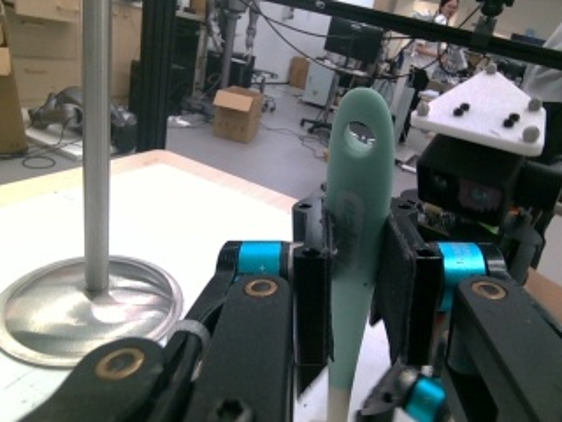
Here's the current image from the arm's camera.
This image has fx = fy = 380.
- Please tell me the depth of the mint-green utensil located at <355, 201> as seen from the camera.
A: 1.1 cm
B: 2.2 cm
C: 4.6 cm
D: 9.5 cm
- D: 9.5 cm
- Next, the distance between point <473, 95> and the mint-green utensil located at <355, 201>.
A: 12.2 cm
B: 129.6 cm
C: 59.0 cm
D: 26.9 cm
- A: 12.2 cm
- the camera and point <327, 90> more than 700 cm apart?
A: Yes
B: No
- B: No
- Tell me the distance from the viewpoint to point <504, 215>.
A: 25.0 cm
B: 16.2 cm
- B: 16.2 cm
